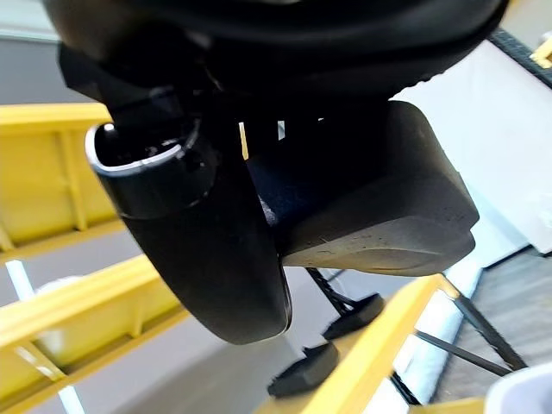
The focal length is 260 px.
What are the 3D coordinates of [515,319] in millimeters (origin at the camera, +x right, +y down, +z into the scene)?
(1201, 530, 1274)

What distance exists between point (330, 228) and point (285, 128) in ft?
0.158

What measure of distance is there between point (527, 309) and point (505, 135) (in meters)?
0.972

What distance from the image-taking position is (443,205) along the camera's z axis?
0.112 m

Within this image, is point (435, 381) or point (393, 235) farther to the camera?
point (435, 381)

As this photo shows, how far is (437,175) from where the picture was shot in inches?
3.56

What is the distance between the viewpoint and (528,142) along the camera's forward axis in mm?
1451

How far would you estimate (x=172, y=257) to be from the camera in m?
0.076

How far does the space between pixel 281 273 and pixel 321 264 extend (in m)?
0.021

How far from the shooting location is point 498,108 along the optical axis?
1.489 meters

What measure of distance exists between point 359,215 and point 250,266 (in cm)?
3.9

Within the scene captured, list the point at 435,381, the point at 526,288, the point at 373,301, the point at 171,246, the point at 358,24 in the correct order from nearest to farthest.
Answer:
the point at 358,24, the point at 171,246, the point at 373,301, the point at 435,381, the point at 526,288

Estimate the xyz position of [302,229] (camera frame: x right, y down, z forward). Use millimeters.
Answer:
(9, 5, 89)

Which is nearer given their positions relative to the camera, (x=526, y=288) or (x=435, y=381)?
(x=435, y=381)

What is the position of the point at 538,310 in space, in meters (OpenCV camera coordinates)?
(1.245, 0.460, 1.195)

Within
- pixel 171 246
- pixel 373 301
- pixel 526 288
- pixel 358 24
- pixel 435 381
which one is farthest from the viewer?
pixel 526 288

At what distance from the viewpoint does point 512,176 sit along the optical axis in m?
1.554

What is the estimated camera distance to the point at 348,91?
2.40 inches

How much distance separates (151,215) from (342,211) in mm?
58

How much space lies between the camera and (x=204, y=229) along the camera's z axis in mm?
72

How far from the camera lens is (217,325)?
0.094m

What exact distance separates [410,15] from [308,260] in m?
0.076
